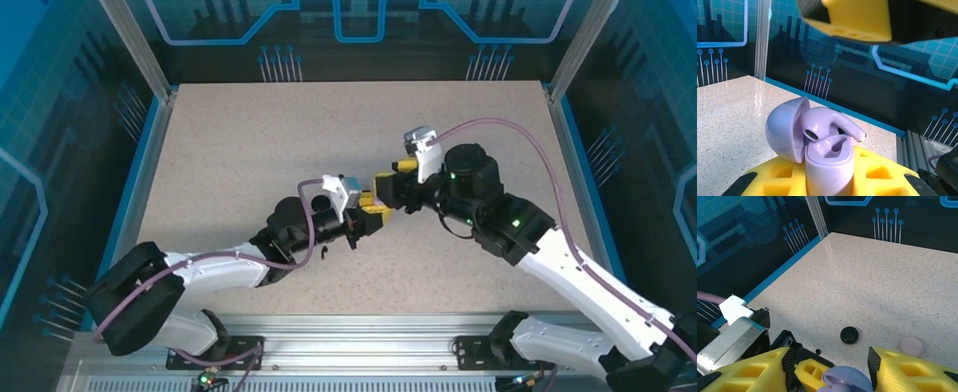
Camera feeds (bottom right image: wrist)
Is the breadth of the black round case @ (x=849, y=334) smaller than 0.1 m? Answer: yes
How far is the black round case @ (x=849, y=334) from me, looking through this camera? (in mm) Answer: I'd estimate 421 mm.
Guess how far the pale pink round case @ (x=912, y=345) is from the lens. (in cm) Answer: About 36.0 cm.
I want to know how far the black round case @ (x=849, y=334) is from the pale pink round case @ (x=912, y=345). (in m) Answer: Approximately 0.148 m.
